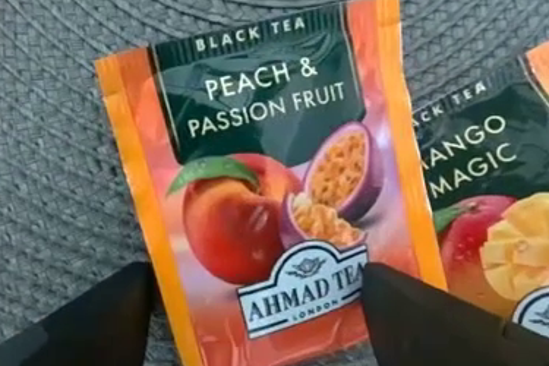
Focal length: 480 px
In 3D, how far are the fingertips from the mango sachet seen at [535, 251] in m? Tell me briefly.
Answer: From the end effector fingertips to the mango sachet seen at [535, 251] it is 0.059 meters.
